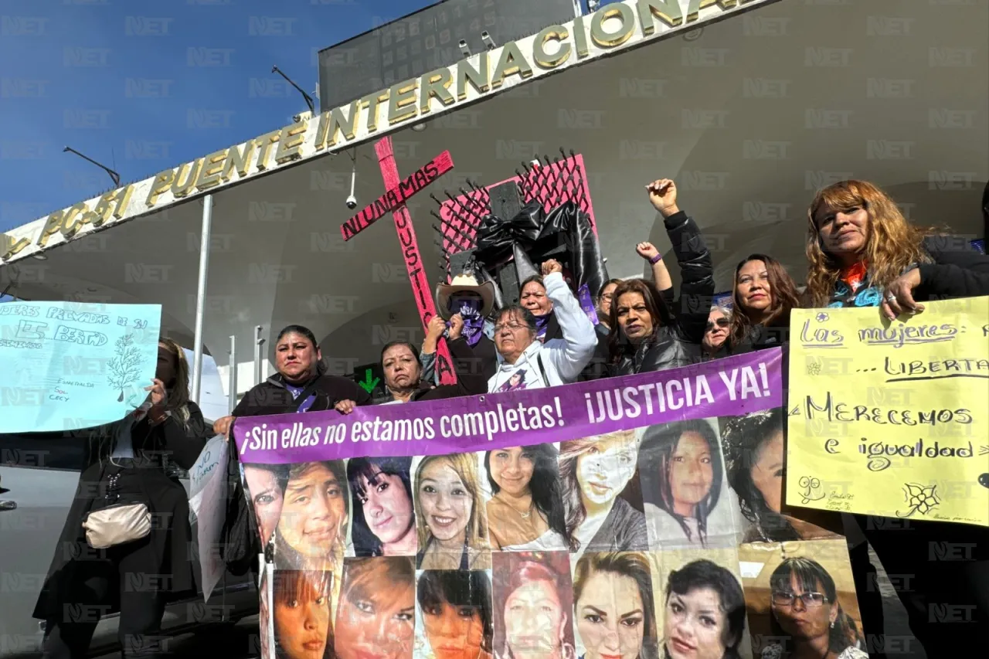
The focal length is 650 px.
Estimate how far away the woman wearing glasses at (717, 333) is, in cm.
301.0
